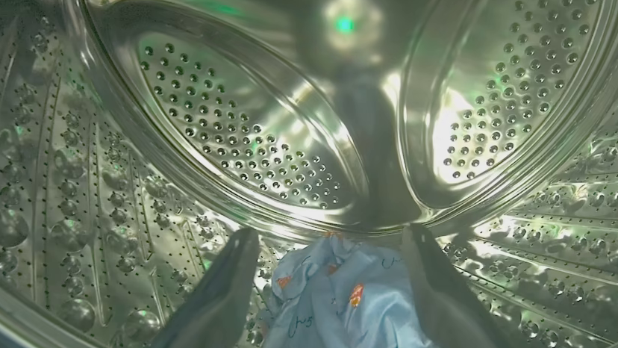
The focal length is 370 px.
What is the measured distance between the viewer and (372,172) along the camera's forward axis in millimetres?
387

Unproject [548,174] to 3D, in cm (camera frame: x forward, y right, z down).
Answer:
(32.9, 22.5, 0.1)

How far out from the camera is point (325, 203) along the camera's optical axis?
41.2 centimetres

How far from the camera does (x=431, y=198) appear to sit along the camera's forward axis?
1.271ft

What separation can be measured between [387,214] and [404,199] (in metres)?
0.03

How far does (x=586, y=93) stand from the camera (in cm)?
29.4

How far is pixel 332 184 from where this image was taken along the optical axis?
40.1cm

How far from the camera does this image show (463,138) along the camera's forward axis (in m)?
0.35

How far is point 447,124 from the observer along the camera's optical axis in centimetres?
35.0

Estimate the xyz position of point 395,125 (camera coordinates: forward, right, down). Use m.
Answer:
(0.353, 0.084, -0.048)

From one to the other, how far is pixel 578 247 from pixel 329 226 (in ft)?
0.78

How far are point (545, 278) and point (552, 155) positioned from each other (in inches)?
4.71

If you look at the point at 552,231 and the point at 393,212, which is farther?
the point at 393,212

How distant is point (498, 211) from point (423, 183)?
0.08m

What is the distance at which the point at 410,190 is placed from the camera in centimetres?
38.8

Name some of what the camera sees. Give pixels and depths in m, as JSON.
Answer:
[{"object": "drum", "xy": [610, 134], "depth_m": 0.277}]
